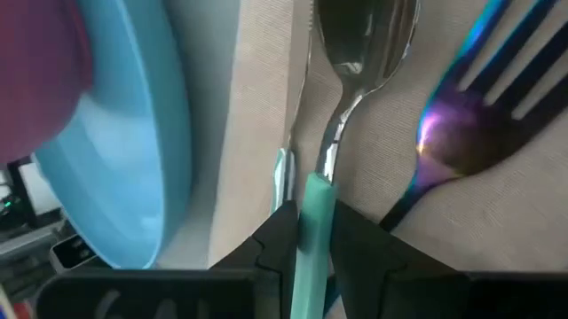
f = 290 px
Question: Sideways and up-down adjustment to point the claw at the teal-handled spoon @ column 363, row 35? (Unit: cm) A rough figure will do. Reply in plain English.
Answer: Needs 1cm to the right and 6cm up to point at the teal-handled spoon @ column 363, row 35.

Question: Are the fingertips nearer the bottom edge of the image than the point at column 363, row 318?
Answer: No.

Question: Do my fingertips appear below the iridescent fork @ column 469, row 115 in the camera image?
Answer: Yes.

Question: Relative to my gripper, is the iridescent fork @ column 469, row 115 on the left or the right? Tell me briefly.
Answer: The iridescent fork @ column 469, row 115? right.

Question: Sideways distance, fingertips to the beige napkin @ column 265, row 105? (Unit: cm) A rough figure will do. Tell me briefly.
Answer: 2cm to the left.

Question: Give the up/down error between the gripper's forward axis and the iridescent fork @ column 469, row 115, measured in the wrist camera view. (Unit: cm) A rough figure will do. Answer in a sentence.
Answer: Moving 4cm up aligns it.

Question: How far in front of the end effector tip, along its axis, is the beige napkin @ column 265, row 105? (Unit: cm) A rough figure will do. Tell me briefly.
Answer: 1cm in the pointing direction.

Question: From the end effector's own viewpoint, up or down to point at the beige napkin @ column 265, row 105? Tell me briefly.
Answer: Up.

